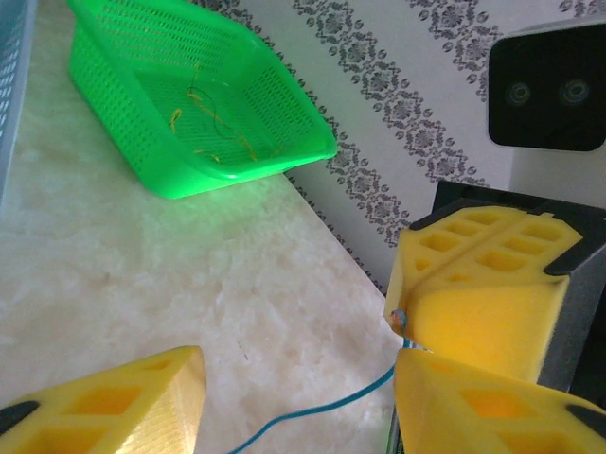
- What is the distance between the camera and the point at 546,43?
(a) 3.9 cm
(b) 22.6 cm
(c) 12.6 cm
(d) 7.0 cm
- c
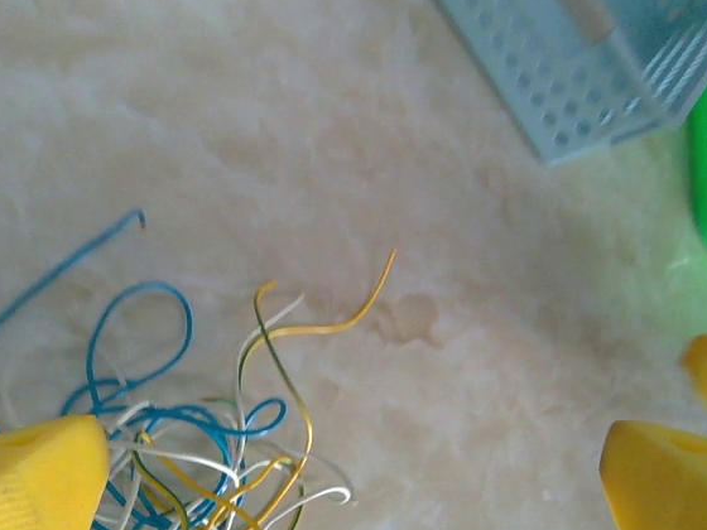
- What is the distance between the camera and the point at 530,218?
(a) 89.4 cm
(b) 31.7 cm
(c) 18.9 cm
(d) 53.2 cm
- b
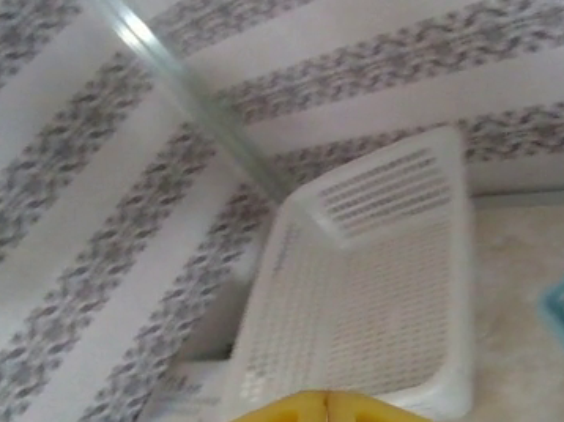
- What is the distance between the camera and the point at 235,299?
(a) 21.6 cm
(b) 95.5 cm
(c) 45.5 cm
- b
